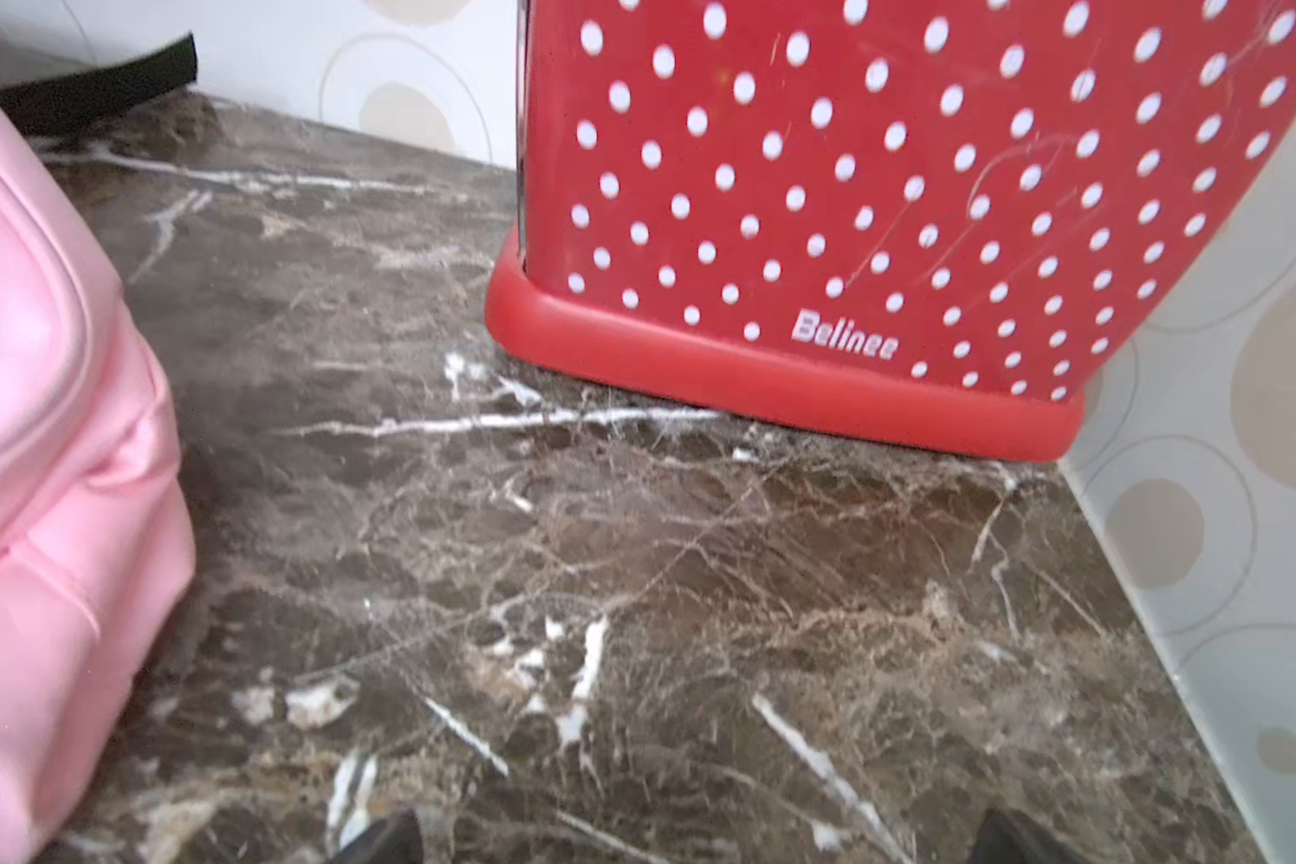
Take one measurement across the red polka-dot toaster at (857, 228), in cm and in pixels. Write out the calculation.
Physical span: about 25.4 cm
Edges: (517, 228), (1215, 228)
Span in pixels = 1215 - 517 = 698 px
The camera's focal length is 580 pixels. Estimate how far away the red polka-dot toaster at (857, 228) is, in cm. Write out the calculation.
Depth = focal length * physical span / span in pixels = 580 * 25.4 / 698 = 21.1 cm
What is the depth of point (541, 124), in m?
0.189
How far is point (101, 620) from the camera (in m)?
0.130
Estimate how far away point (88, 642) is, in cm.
12.7
